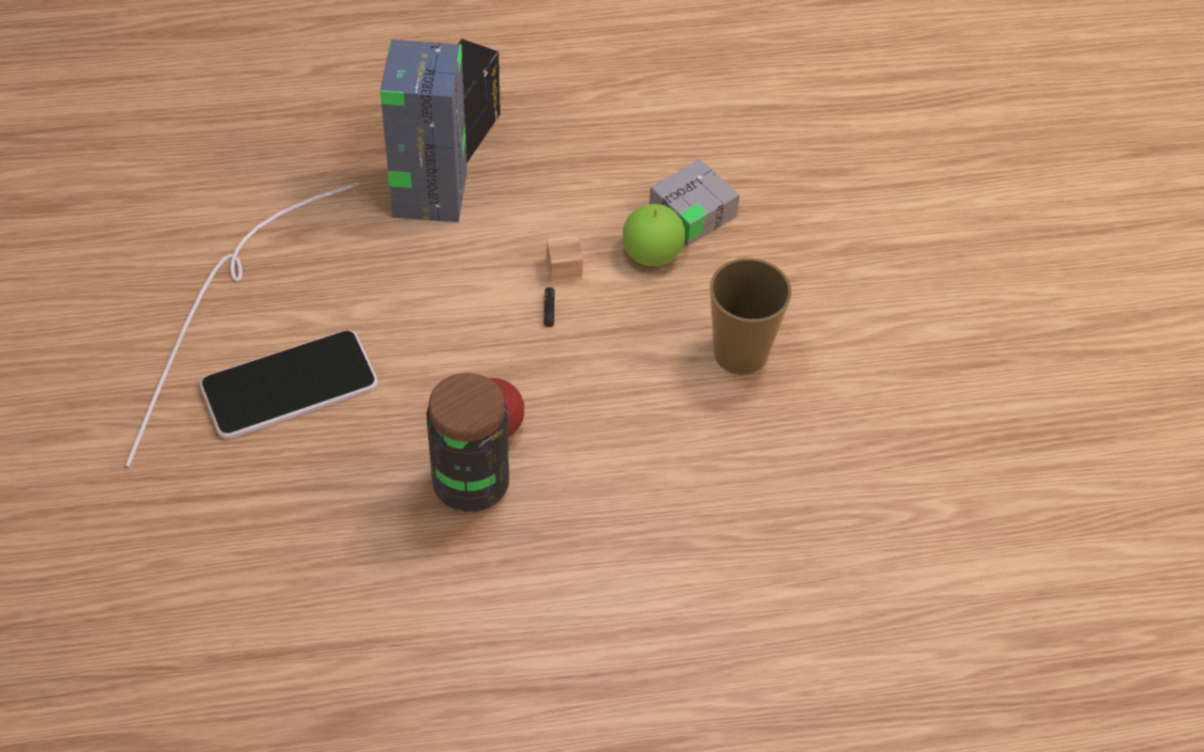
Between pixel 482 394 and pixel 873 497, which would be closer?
pixel 482 394

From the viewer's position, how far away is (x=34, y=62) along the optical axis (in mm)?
1968

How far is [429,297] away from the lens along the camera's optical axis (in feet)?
5.872

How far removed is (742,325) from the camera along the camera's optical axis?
65.52 inches

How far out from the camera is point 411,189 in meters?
1.812

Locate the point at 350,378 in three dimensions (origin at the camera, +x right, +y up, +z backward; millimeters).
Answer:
(-245, -2, -1718)

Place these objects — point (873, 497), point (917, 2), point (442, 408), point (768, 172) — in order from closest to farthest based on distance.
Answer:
point (442, 408) < point (873, 497) < point (768, 172) < point (917, 2)

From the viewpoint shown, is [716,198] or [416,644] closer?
[416,644]

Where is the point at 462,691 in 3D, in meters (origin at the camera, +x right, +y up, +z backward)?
(-0.121, -0.274, -1.535)

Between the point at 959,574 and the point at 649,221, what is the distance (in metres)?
0.469

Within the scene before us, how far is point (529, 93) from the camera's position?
1963 mm

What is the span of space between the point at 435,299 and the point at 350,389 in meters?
0.142

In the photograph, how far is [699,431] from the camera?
1.703 m

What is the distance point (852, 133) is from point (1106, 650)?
2.143ft

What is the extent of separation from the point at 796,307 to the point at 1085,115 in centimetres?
44.3

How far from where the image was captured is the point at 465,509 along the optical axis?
163.3 centimetres

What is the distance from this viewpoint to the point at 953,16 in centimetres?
205.7
